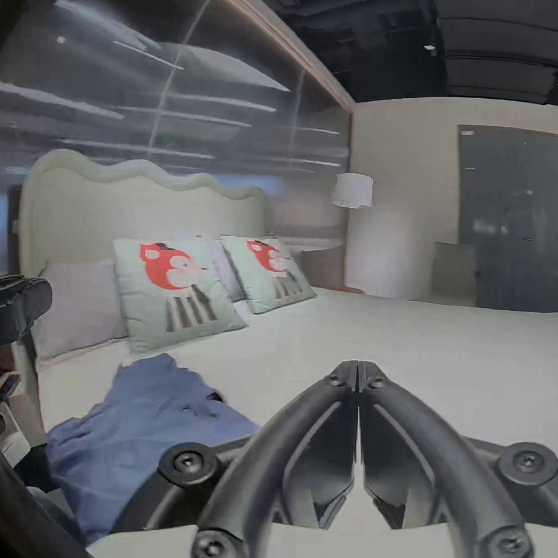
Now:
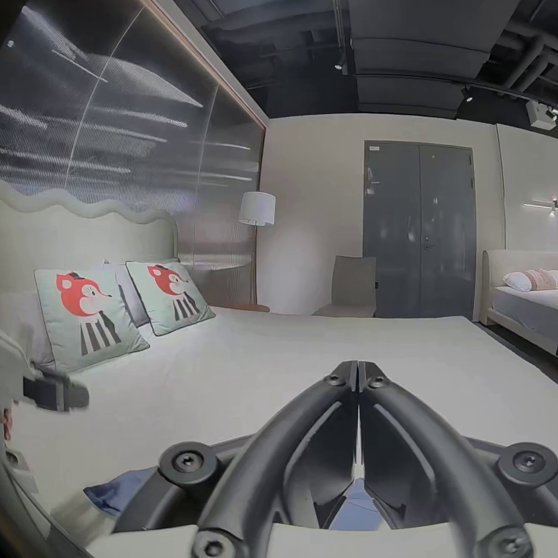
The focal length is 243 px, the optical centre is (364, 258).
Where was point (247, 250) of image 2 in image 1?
[337, 233]
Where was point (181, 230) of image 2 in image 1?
[274, 209]
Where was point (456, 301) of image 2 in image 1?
[549, 298]
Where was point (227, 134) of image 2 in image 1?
[314, 119]
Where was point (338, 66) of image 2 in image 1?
[427, 46]
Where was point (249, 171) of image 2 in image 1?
[338, 157]
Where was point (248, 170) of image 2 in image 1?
[336, 156]
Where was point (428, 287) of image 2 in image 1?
[521, 282]
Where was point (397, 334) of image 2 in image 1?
[513, 326]
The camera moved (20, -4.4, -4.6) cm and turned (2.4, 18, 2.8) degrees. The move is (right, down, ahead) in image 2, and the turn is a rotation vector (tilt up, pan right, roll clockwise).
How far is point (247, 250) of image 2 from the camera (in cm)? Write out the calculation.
Match in image 1: (337, 233)
Lens distortion: too large to triangulate
Depth ≈ 273.7 cm
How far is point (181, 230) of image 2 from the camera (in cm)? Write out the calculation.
Match in image 1: (274, 209)
Lens distortion: too large to triangulate
Depth ≈ 156.7 cm
